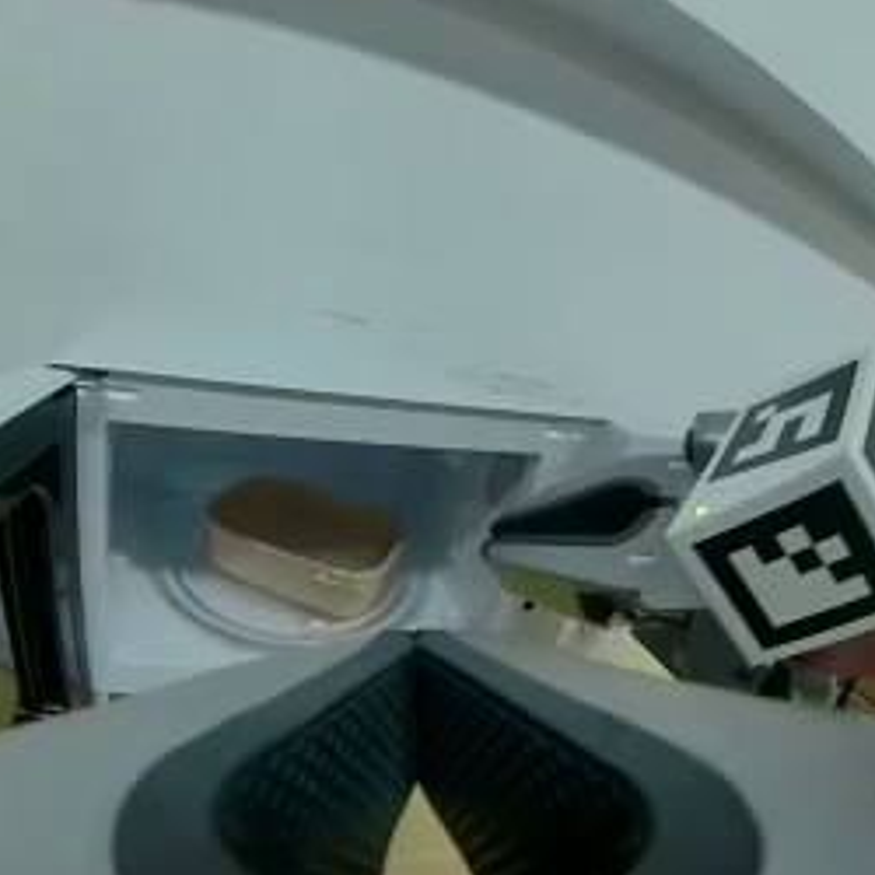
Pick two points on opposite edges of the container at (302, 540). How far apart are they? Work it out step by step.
Physical span: about 16.5 cm
Opposite edges: (207, 515), (396, 578)
Span in the image = sqrt((396 - 207)^2 + (578 - 515)^2) = 199 px
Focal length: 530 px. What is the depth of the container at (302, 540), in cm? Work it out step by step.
Depth = focal length * physical span / span in the image = 530 * 16.5 / 199 = 43.9 cm
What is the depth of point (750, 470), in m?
0.151
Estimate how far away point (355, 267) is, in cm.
68.1
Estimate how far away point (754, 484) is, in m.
0.143
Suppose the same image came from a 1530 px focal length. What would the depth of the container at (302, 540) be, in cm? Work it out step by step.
Depth = focal length * physical span / span in the image = 1530 * 16.5 / 199 = 126.9 cm
